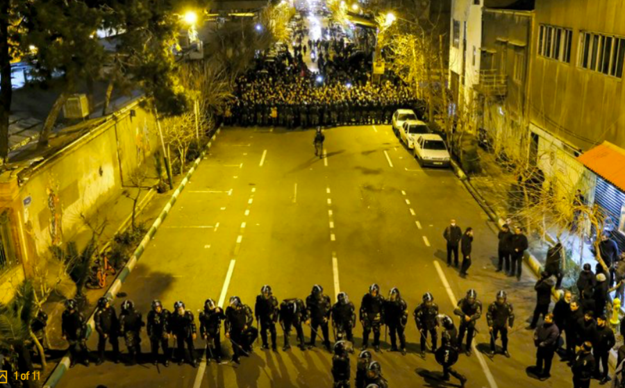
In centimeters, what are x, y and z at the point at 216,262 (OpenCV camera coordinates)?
(-270, 193, 1784)

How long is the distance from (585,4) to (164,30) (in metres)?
12.4

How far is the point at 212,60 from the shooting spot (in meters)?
39.6

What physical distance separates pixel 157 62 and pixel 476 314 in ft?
34.2

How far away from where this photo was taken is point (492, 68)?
3011 centimetres

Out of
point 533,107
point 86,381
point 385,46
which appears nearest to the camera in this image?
point 86,381

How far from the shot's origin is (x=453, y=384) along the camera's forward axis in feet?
38.6

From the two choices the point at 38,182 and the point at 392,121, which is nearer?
the point at 38,182

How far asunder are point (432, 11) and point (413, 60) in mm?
7752

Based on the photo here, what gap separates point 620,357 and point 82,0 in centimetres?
1453

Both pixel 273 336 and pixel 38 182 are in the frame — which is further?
pixel 38 182

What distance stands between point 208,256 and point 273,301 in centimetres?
598

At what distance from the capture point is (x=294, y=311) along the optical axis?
12.8 meters

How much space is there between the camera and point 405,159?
29.0 metres

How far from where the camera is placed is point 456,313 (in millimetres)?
12359

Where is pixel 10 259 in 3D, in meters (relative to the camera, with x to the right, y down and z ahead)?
(-7.11, 1.54, 14.97)

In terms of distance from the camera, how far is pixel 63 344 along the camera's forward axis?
1338 cm

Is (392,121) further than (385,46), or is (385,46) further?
(385,46)

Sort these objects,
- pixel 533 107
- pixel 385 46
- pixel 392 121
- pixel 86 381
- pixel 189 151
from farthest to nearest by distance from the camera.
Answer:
pixel 385 46 > pixel 392 121 > pixel 189 151 > pixel 533 107 > pixel 86 381

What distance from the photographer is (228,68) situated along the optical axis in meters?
40.9

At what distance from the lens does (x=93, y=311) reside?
14.8 metres

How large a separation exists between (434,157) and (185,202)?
10752 mm

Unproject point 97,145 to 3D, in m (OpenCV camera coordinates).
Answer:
(-7.41, -1.68, 21.92)
